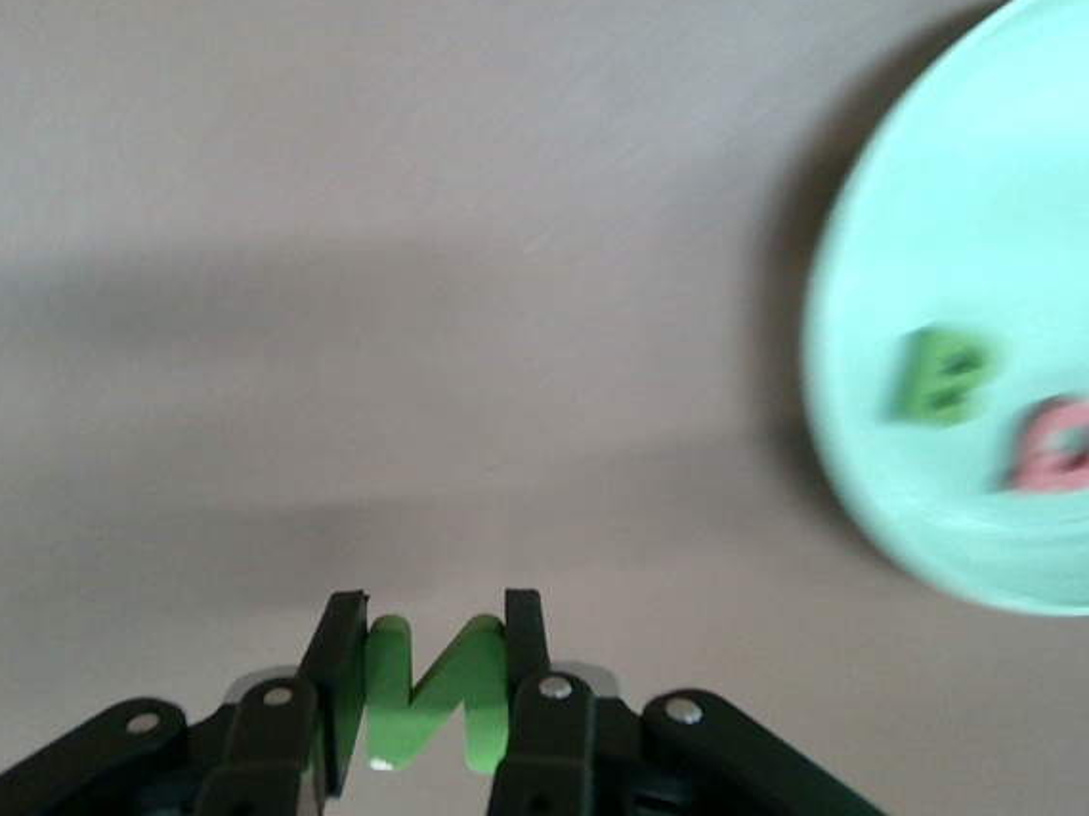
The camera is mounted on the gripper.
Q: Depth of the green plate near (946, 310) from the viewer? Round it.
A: About 0.23 m.
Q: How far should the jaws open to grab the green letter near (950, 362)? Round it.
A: About 0.02 m.
